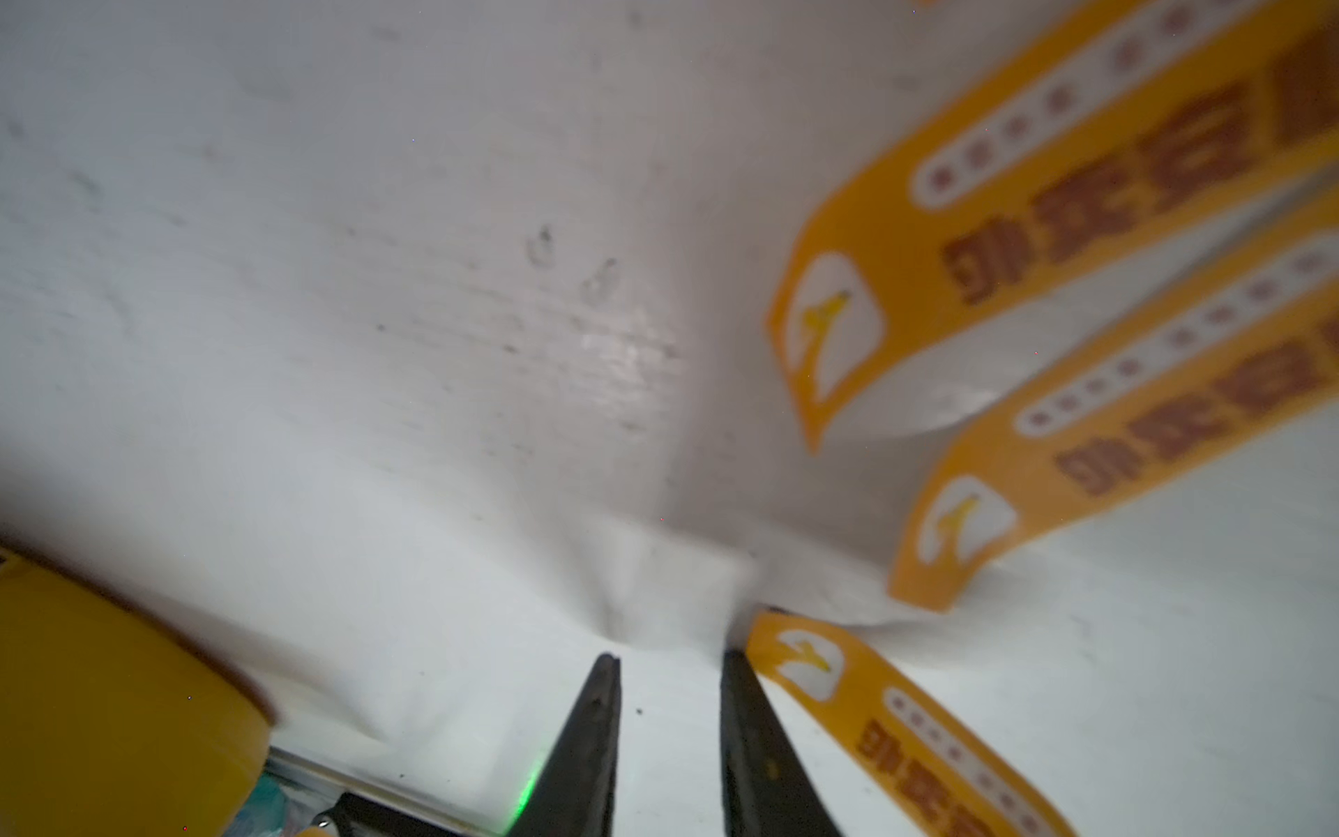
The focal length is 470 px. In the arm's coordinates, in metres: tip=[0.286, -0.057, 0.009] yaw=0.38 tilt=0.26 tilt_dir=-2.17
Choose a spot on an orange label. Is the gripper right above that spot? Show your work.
Orange label: at (1220, 361)
Going straight down, the gripper lands at: (670, 659)
Gap right in the picture: about 0.053 m
Gap up in the picture: about 0.074 m
Picture right, in the arm's axes = (cos(yaw), sin(yaw)) = (cos(0.38), sin(0.38)) = (0.929, 0.371)
Picture up, in the arm's axes = (-sin(yaw), cos(yaw)) = (-0.371, 0.929)
Move = gap right * picture right + gap up * picture up = 0.053 * (0.929, 0.371) + 0.074 * (-0.371, 0.929) = (0.022, 0.088) m
Target = tip + move = (0.286, -0.057) + (0.022, 0.088) = (0.308, 0.031) m
Length of the move = sqrt(0.022^2 + 0.088^2) = 0.091 m
Lined up (within 0.02 m)? 0.091 >= 0.02, so no
